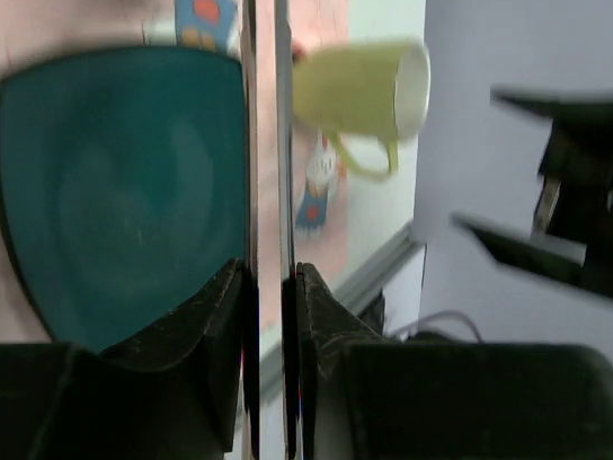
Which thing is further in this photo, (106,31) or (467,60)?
(467,60)

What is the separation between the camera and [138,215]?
0.274m

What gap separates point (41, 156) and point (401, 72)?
26.6cm

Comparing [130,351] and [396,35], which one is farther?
[396,35]

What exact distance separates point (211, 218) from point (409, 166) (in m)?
0.476

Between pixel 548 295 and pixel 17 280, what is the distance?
2.586 ft

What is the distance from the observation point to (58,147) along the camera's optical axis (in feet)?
0.715

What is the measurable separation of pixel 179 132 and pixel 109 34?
0.228 ft

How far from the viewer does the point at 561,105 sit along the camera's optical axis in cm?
27.8

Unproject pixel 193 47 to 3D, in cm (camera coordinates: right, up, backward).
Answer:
(-7.2, 11.6, -27.6)

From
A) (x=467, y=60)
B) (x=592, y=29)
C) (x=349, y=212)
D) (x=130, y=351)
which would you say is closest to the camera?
(x=130, y=351)

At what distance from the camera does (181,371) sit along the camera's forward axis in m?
0.070

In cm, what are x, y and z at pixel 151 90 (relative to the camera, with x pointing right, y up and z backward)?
(-9.3, 8.4, -25.9)

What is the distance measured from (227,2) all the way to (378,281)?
1.547 ft

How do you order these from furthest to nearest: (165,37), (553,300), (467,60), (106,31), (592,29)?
(553,300), (467,60), (592,29), (165,37), (106,31)

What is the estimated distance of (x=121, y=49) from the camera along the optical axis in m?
0.236

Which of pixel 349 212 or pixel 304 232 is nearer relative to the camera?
pixel 304 232

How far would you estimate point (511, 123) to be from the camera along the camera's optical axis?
2.297 feet

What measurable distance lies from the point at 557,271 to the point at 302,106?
23.9 cm

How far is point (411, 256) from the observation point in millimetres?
803

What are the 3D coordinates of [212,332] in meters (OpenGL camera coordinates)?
(-0.020, -0.021, -0.092)

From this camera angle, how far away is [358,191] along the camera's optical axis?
0.576 m

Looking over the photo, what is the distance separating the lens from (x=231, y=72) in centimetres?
30.9
